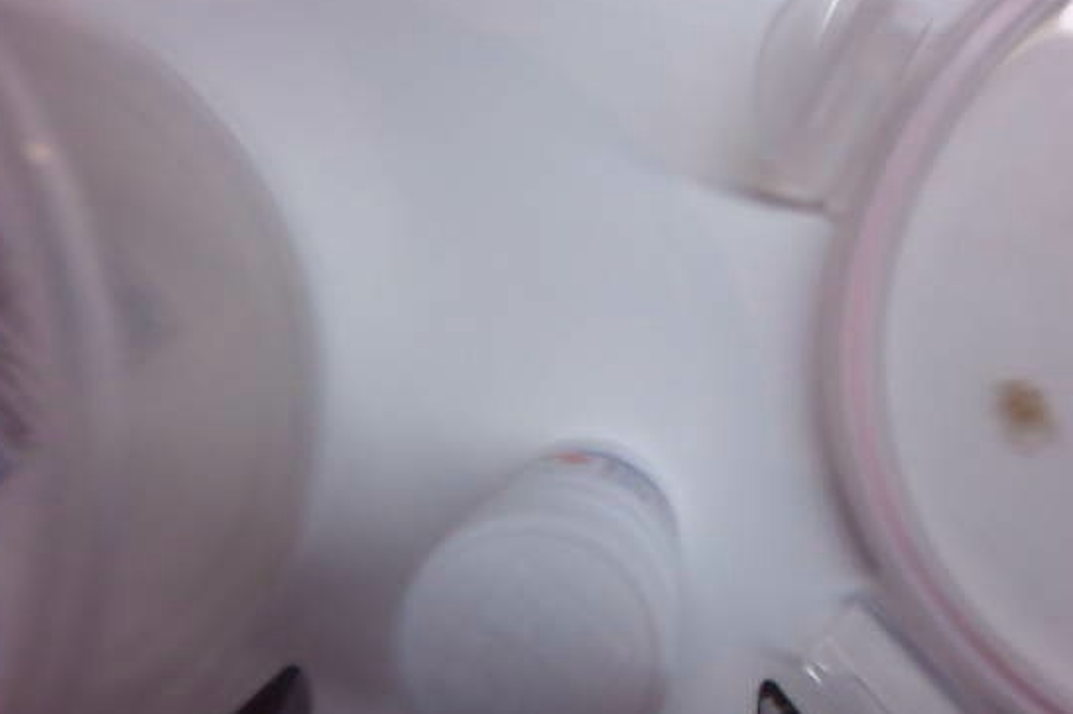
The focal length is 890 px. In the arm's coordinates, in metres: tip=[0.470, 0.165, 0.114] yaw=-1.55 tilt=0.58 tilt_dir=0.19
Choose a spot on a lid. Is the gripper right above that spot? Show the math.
Lid: pixel (1032, 366)
Going straight down, the gripper lands at: (545, 651)
Offset right in the picture ~ 0.074 m
Offset up in the picture ~ 0.033 m
Picture right, in the arm's axes = (cos(yaw), sin(yaw)) = (cos(-1.55), sin(-1.55)) = (0.021, -1.000)
Picture up, in the arm's axes = (-sin(yaw), cos(yaw)) = (1.000, 0.021)
Move = offset right * picture right + offset up * picture up = 0.074 * (0.021, -1.000) + 0.033 * (1.000, 0.021) = (0.035, -0.073) m
New position = tip + move = (0.470, 0.165) + (0.035, -0.073) = (0.505, 0.092) m
Length of the move = sqrt(0.035**2 + (-0.073)**2) = 0.081 m
Lined up (within 0.02 m)? 0.081 >= 0.02, so no
